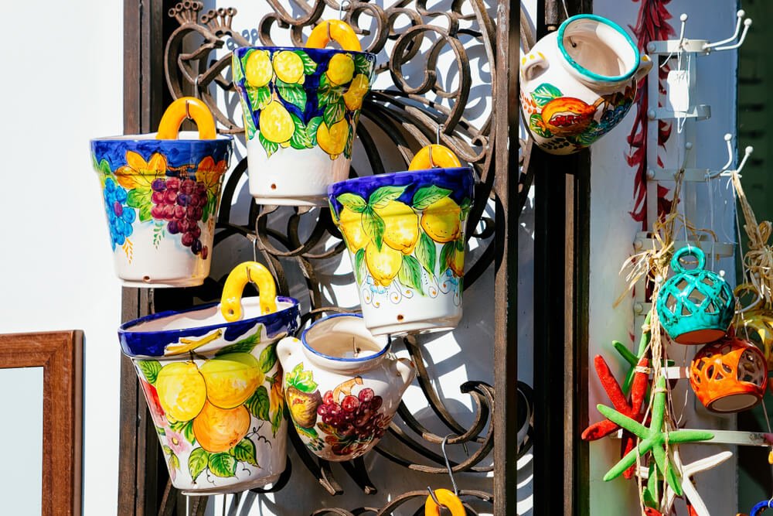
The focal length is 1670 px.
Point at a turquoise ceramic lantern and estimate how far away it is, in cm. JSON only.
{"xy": [695, 302], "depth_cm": 175.6}
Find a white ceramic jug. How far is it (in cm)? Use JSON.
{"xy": [342, 385], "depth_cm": 174.1}
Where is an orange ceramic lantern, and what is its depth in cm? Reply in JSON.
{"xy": [729, 375], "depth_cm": 173.3}
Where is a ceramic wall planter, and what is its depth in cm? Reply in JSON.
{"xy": [216, 391], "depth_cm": 178.5}
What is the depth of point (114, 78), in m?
2.055
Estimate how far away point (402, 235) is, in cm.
169.7
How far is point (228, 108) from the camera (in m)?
2.020
